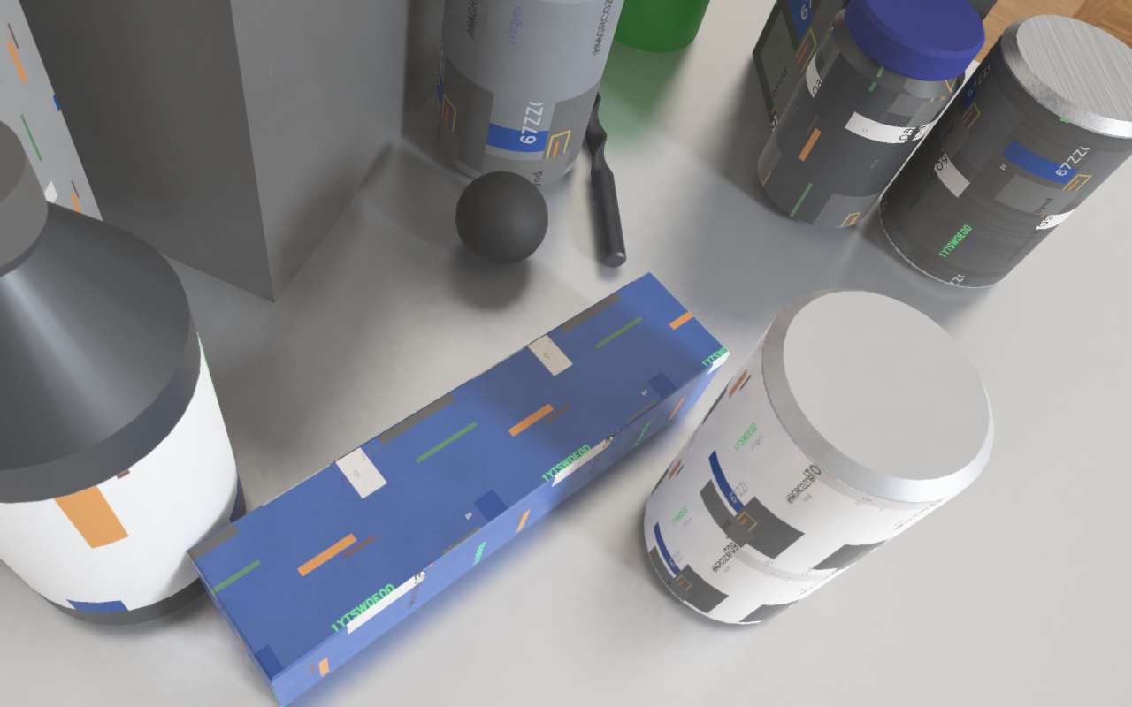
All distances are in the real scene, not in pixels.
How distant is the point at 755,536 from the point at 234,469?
162 millimetres

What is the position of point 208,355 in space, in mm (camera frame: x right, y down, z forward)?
(-136, 1, 322)

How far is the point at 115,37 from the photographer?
25.2 cm

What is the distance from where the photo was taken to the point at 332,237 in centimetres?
36.3

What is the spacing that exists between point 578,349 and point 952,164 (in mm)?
203

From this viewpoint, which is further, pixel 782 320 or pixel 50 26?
pixel 50 26

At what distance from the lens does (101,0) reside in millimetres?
242

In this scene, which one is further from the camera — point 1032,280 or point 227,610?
point 1032,280

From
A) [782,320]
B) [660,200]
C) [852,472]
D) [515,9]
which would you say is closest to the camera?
[852,472]

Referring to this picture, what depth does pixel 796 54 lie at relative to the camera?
0.44 m

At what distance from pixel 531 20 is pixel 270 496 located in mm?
199

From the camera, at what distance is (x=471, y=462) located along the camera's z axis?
27.6 cm

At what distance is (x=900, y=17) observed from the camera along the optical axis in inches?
13.55

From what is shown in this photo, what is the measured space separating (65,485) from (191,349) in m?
0.04

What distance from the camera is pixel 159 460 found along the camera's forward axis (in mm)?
201

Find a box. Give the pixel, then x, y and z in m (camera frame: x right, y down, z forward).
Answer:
(450,484), at (-0.037, 0.042, 0.271)

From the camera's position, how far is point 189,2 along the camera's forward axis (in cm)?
23.1

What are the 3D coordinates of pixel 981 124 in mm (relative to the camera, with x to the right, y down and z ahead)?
(179, -99, 363)
